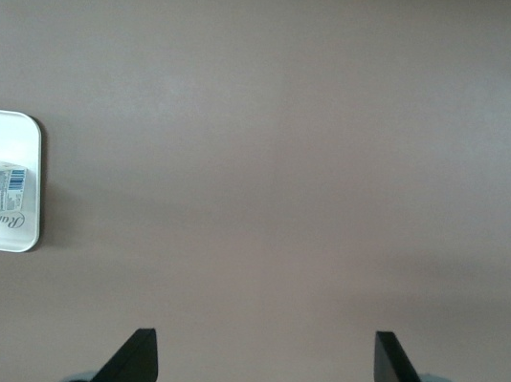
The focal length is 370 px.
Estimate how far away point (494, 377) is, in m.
0.604
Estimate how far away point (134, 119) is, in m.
0.567
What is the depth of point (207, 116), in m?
0.563
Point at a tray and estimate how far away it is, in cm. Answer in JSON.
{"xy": [15, 128], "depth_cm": 56.6}
